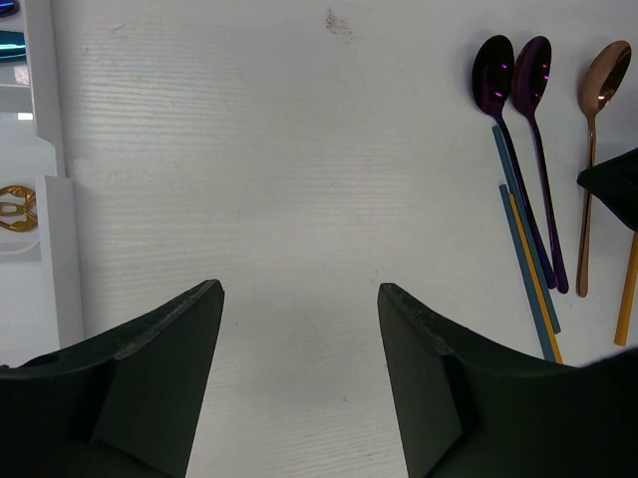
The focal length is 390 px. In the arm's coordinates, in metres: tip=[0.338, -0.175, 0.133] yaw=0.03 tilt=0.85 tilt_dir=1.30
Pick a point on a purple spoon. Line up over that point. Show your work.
Purple spoon: pixel (492, 70)
Where the gripper would land: (253, 257)
Error right in the picture ≈ 0.163 m
Error up in the picture ≈ 0.128 m
Picture right, in the arm's axes = (cos(yaw), sin(yaw)) = (cos(0.03), sin(0.03)) = (1.000, 0.030)
Picture up, in the arm's axes = (-sin(yaw), cos(yaw)) = (-0.030, 1.000)
Move = error right × picture right + error up × picture up = 0.163 × (1.000, 0.030) + 0.128 × (-0.030, 1.000) = (0.159, 0.133) m
New position = tip + move = (0.338, -0.175) + (0.159, 0.133) = (0.497, -0.042) m
Distance to move = √(0.159² + 0.133²) = 0.207 m
Lined up before the move (within 0.02 m)? 0.207 ≥ 0.02, so no
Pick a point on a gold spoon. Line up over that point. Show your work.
Gold spoon: pixel (605, 74)
Where the gripper would land: (253, 257)
Error right in the picture ≈ 0.268 m
Error up in the picture ≈ 0.136 m
Picture right, in the arm's axes = (cos(yaw), sin(yaw)) = (cos(0.03), sin(0.03)) = (1.000, 0.030)
Picture up, in the arm's axes = (-sin(yaw), cos(yaw)) = (-0.030, 1.000)
Move = error right × picture right + error up × picture up = 0.268 × (1.000, 0.030) + 0.136 × (-0.030, 1.000) = (0.264, 0.144) m
New position = tip + move = (0.338, -0.175) + (0.264, 0.144) = (0.602, -0.031) m
Distance to move = √(0.264² + 0.144²) = 0.301 m
Lined up before the move (within 0.02 m)? 0.301 ≥ 0.02, so no
